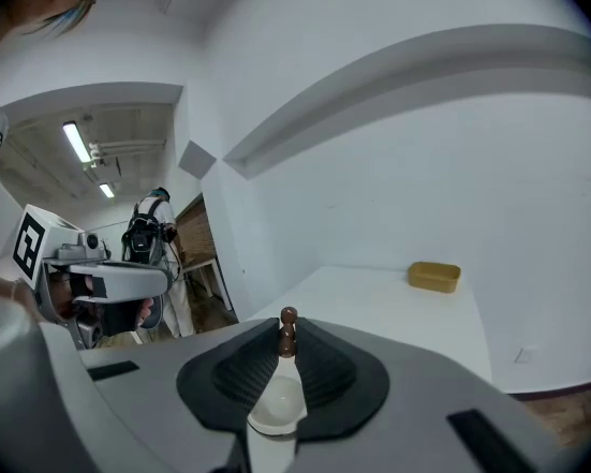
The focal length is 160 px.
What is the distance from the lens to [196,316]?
1.973 meters

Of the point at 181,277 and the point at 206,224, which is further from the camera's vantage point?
the point at 206,224

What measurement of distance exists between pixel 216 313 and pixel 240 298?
1233 millimetres

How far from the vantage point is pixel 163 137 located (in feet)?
7.480

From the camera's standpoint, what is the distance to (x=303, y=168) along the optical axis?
775 millimetres

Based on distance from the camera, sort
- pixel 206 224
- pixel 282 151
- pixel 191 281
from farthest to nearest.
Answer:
1. pixel 191 281
2. pixel 206 224
3. pixel 282 151

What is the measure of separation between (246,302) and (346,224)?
93.1cm

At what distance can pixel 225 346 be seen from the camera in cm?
6.2

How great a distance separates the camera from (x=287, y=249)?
3.231 feet

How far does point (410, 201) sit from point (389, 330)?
0.437 metres

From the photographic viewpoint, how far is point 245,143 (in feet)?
2.682

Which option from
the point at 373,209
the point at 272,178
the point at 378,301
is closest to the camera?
the point at 378,301

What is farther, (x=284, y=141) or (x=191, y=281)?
(x=191, y=281)

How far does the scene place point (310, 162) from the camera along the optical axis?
0.738 metres

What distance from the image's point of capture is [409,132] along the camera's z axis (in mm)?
446

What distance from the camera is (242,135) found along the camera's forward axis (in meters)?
0.758

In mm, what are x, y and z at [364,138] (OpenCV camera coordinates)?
(272, -382, 556)

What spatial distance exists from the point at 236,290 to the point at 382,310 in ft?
3.544

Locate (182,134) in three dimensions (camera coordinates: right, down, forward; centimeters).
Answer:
(-79.1, -73.1, 88.7)

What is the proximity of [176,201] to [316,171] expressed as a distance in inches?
98.53

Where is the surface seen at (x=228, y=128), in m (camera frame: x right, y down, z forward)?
(-0.393, -0.654, 0.819)

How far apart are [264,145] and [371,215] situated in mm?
738

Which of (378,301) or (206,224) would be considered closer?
(378,301)
